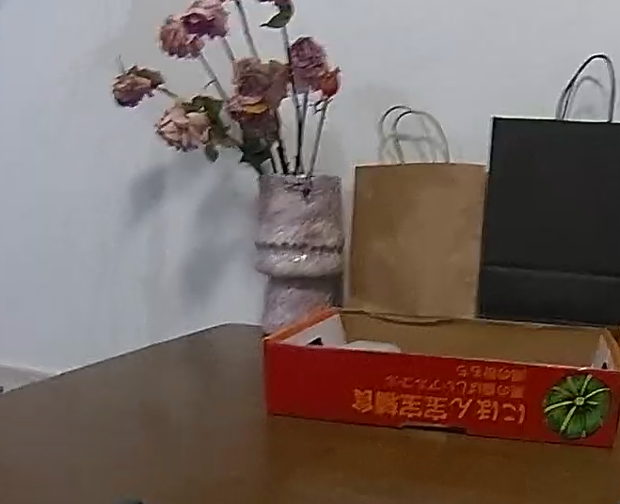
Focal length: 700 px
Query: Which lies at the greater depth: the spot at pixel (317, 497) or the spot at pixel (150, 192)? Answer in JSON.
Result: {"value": "spot at pixel (150, 192)"}
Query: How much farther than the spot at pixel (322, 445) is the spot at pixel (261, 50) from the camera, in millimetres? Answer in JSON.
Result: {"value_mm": 573}
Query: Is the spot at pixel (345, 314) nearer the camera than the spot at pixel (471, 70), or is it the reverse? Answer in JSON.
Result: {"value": "spot at pixel (345, 314)"}
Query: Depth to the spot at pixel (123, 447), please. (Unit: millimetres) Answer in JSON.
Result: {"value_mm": 553}
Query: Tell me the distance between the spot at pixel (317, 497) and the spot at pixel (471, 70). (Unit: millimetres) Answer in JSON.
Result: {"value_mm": 742}
